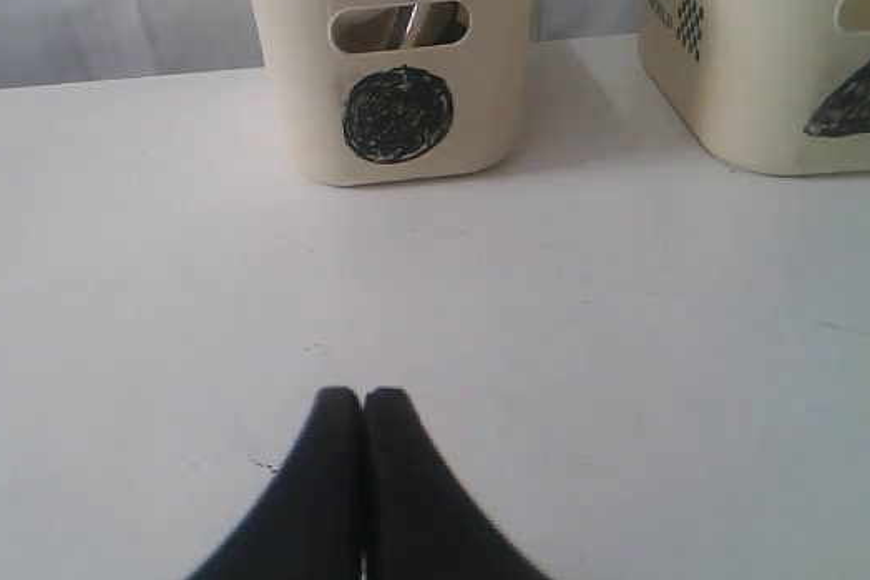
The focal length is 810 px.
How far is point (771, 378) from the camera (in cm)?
35.7
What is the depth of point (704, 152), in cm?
52.4
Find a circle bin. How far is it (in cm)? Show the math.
Pixel: (395, 67)
Edges: (261, 40), (531, 11)
Size in the image = √((531 − 261)² + (40 − 11)²) = 272 px
True size ≈ 15.7 cm
Depth = focal length × true size / size in the image = 810 × 15.7 / 272 = 46.8 cm
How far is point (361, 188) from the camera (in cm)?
52.5
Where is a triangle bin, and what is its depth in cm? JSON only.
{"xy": [769, 17], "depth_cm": 43.5}
